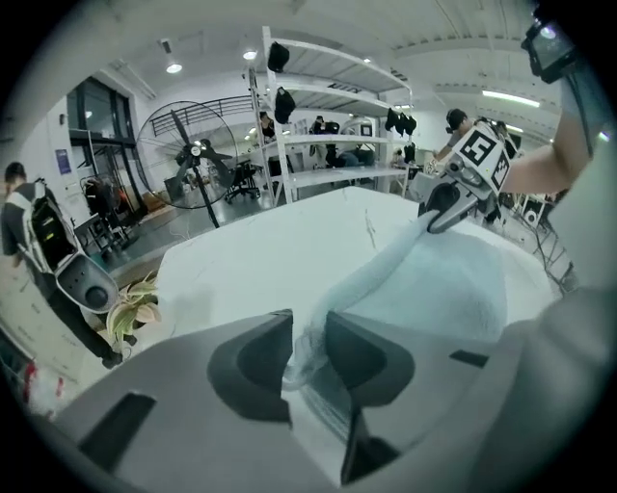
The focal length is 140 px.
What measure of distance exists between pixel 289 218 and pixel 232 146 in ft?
3.68

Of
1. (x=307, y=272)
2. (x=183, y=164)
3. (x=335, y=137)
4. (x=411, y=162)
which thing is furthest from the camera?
(x=411, y=162)

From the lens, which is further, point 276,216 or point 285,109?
point 285,109

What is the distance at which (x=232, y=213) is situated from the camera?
188.7cm

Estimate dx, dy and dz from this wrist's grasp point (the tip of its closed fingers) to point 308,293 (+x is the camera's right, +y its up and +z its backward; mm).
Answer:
(-8, -11, -70)

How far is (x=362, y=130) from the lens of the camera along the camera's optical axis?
1384mm

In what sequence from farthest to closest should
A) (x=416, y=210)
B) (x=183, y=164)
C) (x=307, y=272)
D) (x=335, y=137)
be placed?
(x=335, y=137)
(x=183, y=164)
(x=416, y=210)
(x=307, y=272)

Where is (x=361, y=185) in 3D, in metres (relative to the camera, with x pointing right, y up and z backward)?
(0.984, 1.075, -2.517)

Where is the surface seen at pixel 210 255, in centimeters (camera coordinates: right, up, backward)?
(-20.0, -2.6, -26.6)

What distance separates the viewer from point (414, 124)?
1364 millimetres

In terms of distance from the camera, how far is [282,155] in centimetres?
100.8

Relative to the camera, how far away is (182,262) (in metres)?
0.25

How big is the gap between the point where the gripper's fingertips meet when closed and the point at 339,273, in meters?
0.10

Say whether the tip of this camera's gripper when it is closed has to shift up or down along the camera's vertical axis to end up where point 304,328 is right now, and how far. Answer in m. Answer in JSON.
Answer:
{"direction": "down", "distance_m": 0.038}

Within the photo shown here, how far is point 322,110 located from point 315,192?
4.019ft

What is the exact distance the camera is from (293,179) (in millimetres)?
1356

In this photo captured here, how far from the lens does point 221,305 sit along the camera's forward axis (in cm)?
16.9

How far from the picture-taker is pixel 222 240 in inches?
12.40

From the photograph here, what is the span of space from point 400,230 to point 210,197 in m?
1.28

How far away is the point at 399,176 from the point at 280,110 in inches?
83.99

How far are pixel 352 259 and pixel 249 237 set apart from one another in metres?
0.22

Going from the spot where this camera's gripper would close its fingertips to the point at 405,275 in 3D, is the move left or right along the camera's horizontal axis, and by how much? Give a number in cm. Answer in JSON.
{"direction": "right", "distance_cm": 12.2}

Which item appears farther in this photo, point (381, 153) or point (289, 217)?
point (381, 153)

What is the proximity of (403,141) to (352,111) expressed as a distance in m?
0.80

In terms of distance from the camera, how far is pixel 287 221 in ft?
1.18

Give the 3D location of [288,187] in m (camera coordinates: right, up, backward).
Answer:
(-0.160, 0.462, -1.154)

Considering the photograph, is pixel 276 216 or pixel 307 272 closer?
pixel 307 272
